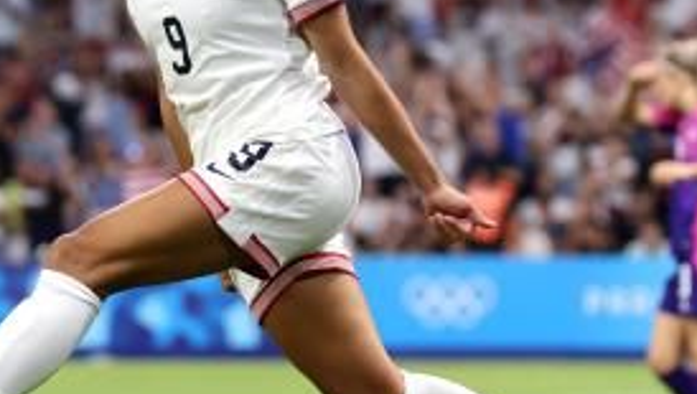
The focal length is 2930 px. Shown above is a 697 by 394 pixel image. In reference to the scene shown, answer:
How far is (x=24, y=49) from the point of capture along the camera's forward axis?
3093cm

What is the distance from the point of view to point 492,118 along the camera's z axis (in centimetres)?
2779

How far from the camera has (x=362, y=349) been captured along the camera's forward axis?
27.4 feet

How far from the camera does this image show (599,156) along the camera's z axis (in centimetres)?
2706

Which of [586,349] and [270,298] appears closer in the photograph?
[270,298]

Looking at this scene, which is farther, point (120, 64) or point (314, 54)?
point (120, 64)

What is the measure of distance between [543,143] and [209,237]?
19934 millimetres

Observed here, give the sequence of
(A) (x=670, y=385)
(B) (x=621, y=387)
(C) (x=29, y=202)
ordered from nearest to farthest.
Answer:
(A) (x=670, y=385), (B) (x=621, y=387), (C) (x=29, y=202)

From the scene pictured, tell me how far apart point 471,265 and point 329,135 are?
1828 cm

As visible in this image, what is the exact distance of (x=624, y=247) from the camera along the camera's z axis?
2684cm

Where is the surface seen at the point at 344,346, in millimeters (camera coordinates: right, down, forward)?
(-11, 427, 8345)

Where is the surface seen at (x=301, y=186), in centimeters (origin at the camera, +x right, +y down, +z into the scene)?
(-13, -3, 811)

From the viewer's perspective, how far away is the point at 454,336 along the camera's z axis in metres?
26.4

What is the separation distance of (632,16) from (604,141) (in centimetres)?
225

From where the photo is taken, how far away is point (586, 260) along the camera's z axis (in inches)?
1026

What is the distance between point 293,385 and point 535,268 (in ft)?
13.2

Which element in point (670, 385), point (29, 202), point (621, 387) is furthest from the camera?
point (29, 202)

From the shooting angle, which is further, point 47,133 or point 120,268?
point 47,133

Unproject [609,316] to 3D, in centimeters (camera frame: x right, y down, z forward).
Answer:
(231, 106, 2611)

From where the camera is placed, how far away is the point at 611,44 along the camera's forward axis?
94.6ft

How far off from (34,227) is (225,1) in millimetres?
19703

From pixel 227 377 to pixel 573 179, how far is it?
4.99 meters

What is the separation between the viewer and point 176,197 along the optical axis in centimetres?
808
